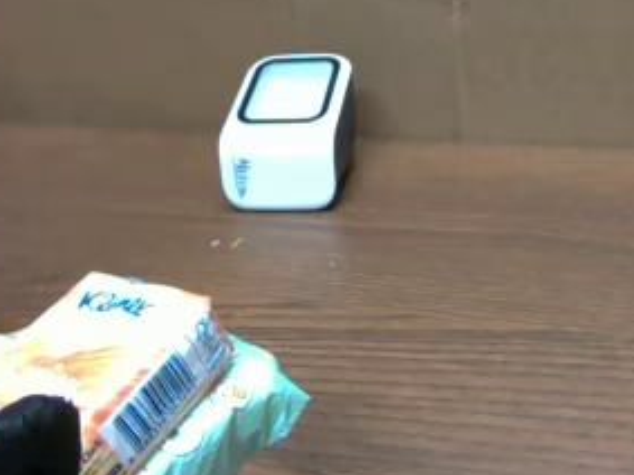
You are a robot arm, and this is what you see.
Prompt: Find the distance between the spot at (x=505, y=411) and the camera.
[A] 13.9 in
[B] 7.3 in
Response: A

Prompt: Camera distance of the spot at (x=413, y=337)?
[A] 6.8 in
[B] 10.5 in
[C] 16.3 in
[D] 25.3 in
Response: C

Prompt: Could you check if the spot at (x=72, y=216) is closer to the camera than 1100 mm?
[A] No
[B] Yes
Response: B

